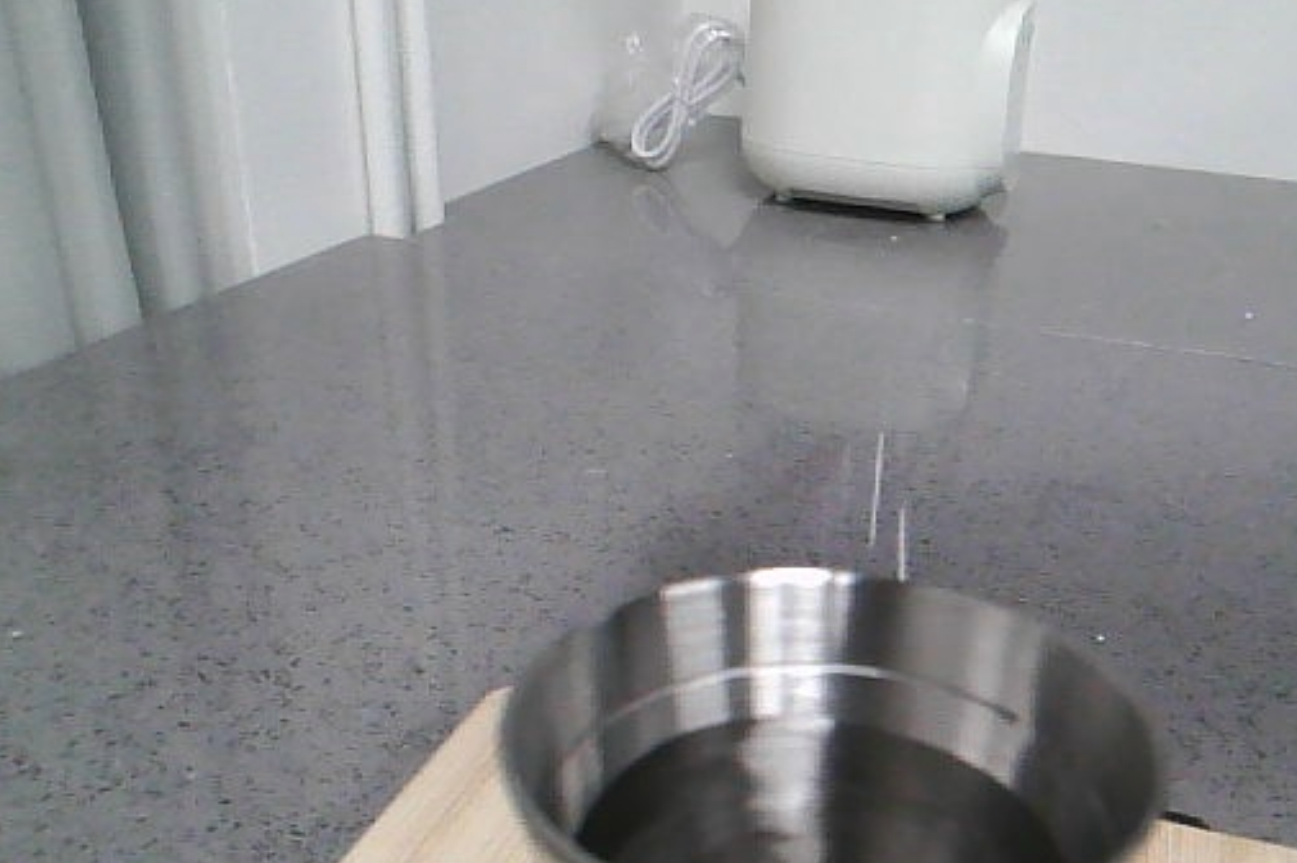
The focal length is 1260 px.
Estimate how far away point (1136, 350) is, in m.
0.724
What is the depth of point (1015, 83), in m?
0.956
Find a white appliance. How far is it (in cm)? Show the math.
Pixel: (884, 93)
Edge pixels: (746, 104), (1020, 104)
Apparent size = 1020 − 746 = 274 px
Actual size ≈ 20.7 cm
Depth = focal length × actual size ÷ apparent size = 1260 × 20.7 ÷ 274 = 95.2 cm
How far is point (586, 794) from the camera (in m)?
0.099
